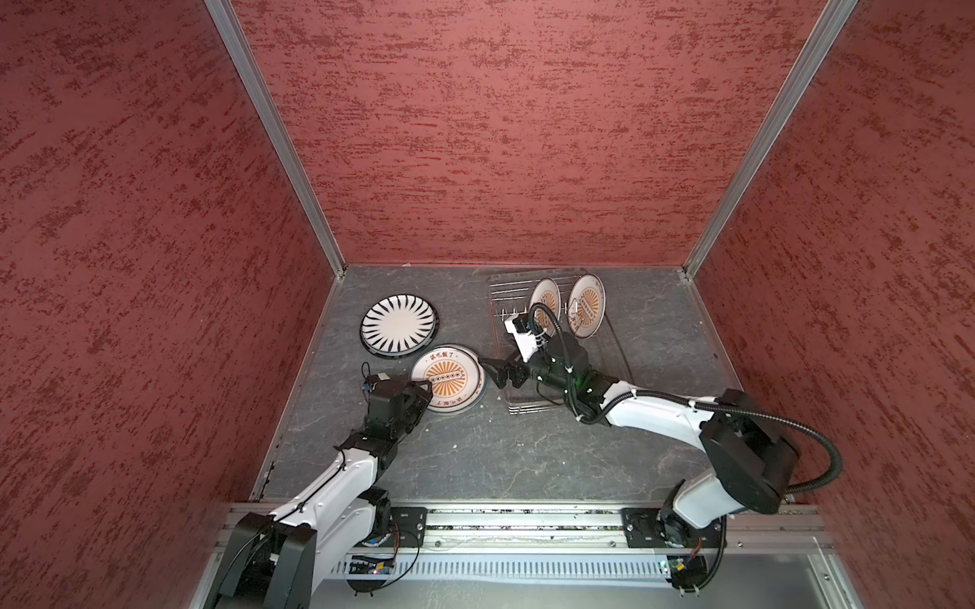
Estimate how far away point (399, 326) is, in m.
1.057
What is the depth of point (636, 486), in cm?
81.1
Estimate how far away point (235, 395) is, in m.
0.783
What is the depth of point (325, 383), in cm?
96.8
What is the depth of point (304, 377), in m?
1.018
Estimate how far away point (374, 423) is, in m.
0.680
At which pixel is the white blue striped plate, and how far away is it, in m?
(396, 325), 1.061 m
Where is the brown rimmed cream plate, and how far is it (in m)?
(394, 332), 1.040 m
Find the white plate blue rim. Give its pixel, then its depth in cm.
(587, 300), 103.7 cm
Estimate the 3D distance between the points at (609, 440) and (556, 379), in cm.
29.8
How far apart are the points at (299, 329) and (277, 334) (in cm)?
10.1
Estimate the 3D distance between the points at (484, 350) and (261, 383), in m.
0.549
